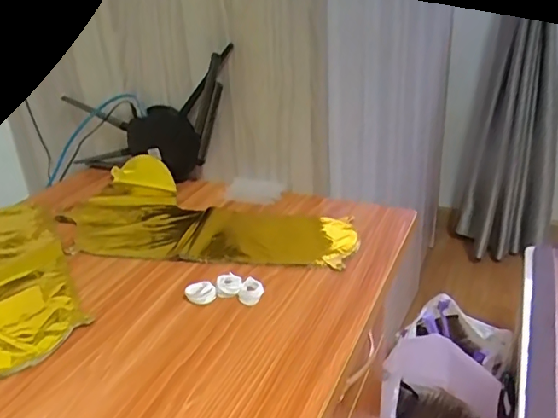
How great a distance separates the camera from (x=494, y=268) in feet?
5.975

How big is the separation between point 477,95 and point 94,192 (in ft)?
4.746

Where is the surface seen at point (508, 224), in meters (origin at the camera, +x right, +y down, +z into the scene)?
(0.777, 0.053, 1.769)

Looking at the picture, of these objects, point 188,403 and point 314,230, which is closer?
point 188,403

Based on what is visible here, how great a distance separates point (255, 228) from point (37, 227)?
285 mm

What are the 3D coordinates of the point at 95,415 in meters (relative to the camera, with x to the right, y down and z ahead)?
(-0.140, 0.157, 0.399)

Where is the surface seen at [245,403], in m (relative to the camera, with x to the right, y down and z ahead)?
(-0.026, 0.152, 0.408)

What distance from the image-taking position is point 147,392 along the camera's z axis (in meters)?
0.421

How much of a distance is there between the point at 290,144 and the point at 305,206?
0.335ft

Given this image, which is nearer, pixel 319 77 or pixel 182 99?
pixel 319 77

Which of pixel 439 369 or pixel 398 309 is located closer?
pixel 439 369

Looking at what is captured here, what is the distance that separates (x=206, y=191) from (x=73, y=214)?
0.579ft

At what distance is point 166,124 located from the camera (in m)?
0.777

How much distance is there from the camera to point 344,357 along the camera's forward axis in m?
0.449

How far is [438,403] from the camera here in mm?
1121

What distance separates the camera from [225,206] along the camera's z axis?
69.4 centimetres

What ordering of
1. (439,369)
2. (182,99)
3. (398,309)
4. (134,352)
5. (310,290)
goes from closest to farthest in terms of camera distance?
1. (134,352)
2. (310,290)
3. (182,99)
4. (439,369)
5. (398,309)

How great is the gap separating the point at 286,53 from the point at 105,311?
1.245 ft

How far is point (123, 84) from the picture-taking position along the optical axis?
0.785 meters

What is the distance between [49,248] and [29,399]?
25.7cm

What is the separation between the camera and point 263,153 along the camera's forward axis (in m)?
0.739

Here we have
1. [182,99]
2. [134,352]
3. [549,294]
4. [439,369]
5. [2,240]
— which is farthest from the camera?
[439,369]

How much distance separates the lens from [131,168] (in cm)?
79.8
